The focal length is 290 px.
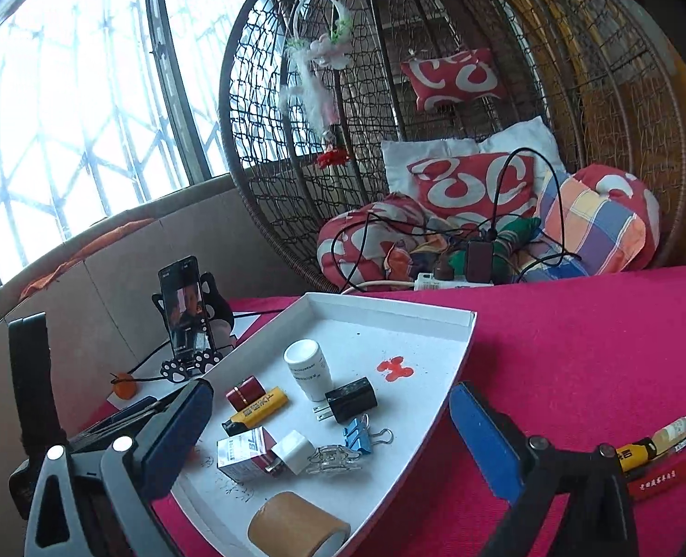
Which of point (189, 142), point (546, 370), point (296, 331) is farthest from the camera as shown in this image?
point (189, 142)

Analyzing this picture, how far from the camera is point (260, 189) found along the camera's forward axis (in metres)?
0.561

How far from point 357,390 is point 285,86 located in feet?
2.322

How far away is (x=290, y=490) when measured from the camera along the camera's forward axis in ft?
0.599

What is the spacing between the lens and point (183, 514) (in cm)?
16.3

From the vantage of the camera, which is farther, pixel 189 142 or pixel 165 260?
pixel 189 142

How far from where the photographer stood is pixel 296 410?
268mm

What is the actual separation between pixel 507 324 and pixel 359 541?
269 mm

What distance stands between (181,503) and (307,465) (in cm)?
11.5

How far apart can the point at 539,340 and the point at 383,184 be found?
2.298 feet

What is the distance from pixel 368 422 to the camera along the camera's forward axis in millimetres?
230

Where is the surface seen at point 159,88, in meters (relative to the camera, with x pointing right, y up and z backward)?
(-0.548, 0.604, -0.594)

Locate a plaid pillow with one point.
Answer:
[596, 218]

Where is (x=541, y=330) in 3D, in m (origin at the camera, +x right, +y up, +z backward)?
(0.224, -0.053, -0.259)

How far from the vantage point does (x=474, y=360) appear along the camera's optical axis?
26.2 cm

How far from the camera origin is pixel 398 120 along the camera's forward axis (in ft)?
2.767

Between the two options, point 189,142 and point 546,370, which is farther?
point 189,142

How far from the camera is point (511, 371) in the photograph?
9.07 inches
